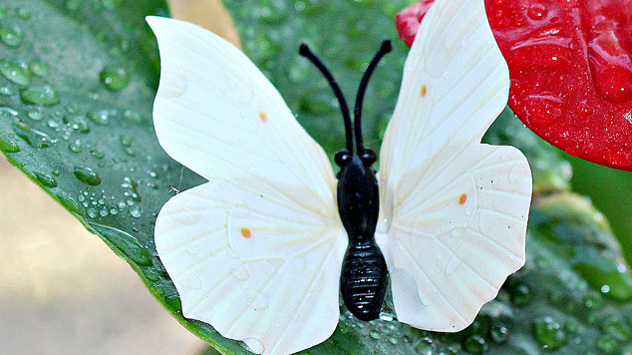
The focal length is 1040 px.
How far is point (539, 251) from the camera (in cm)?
20.0
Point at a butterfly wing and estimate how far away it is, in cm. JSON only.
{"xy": [452, 169], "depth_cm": 14.9}
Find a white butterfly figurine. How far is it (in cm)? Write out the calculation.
Position in the image: (327, 220)
Opposite edges: (157, 216), (524, 159)
Span in the image = sqrt((524 - 157)^2 + (216 - 159)^2) = 371 px
Real span ≈ 5.5 cm
Depth = focal length * real span / span in the image = 1040 * 5.5 / 371 = 15.4 cm
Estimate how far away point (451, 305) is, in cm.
15.5
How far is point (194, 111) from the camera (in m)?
0.153
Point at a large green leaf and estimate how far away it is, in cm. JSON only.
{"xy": [107, 166], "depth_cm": 17.0}
